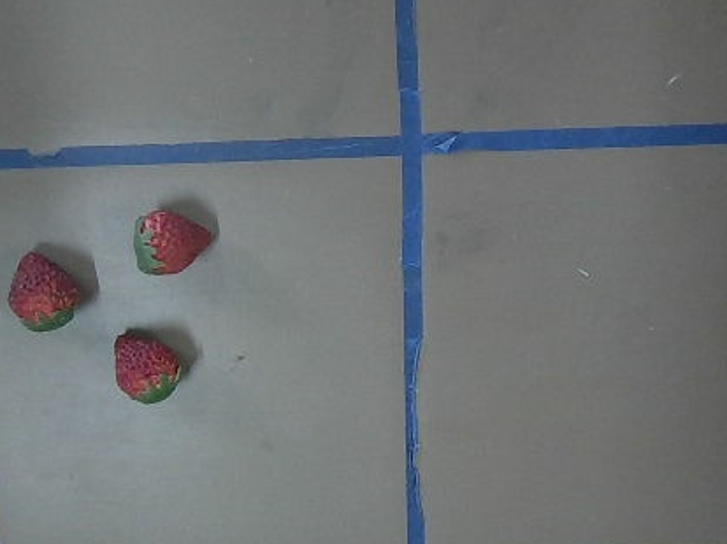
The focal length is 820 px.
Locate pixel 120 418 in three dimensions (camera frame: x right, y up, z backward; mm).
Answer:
(-132, -80, -442)

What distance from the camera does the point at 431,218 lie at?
411 mm

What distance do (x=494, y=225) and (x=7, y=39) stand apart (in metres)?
0.251

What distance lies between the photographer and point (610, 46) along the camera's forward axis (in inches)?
15.35

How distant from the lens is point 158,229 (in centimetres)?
38.8

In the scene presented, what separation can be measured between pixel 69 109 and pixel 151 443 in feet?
0.589

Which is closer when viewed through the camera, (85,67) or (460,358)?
(85,67)

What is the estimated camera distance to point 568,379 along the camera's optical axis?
430 millimetres

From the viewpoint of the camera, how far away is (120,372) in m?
0.409

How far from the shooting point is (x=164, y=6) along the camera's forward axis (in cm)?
39.0

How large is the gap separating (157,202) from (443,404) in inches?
7.17

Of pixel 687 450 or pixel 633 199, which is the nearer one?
pixel 633 199

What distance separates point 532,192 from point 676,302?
9.6 centimetres

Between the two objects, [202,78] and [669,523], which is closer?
[202,78]

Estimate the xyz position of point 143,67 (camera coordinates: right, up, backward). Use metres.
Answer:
(-0.106, 0.098, -0.397)

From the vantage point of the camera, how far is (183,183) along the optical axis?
1.346ft

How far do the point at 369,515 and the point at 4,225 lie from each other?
0.247 m

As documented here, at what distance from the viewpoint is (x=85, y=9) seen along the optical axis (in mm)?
391

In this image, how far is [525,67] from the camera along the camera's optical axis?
1.289 feet

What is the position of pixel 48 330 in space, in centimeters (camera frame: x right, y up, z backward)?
(-15.7, -2.9, -40.8)

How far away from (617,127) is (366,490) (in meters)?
0.233
